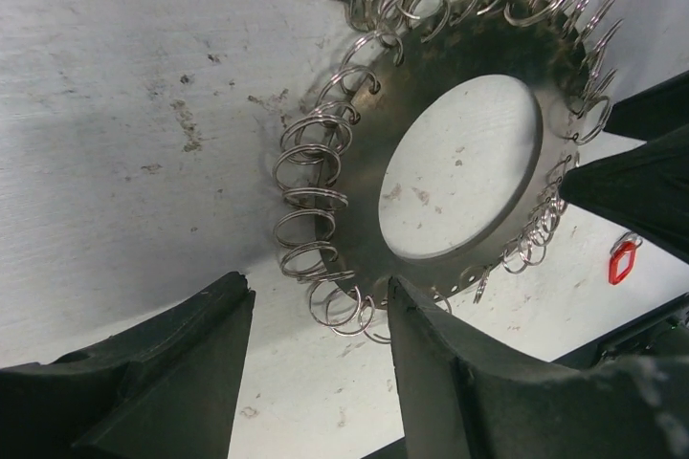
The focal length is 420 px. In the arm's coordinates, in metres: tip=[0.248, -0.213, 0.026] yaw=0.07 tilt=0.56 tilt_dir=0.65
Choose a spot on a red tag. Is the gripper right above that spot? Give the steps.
Red tag: at (621, 262)
Going straight down, the gripper lands at: (298, 257)
Gap right in the picture ≈ 0.259 m
Gap up in the picture ≈ -0.093 m
Picture right, in the arm's axes = (cos(yaw), sin(yaw)) = (cos(0.07), sin(0.07)) = (0.998, 0.070)
Picture up, in the arm's axes = (-sin(yaw), cos(yaw)) = (-0.070, 0.998)
Move = gap right × picture right + gap up × picture up = 0.259 × (0.998, 0.070) + (-0.093) × (-0.070, 0.998) = (0.265, -0.075) m
Goal = tip + move = (0.248, -0.213) + (0.265, -0.075) = (0.513, -0.288) m
Length of the move = √(0.265² + (-0.075)²) = 0.275 m
Lined up (within 0.02 m)? 0.275 ≥ 0.02, so no
